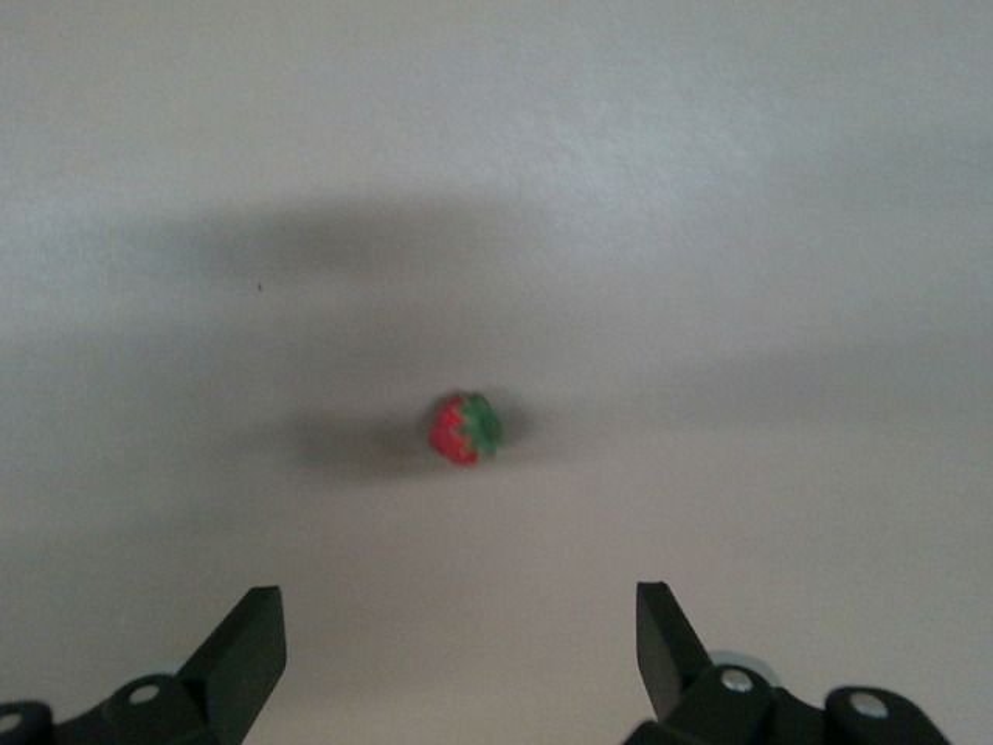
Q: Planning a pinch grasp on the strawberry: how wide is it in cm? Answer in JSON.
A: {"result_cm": 3.0}
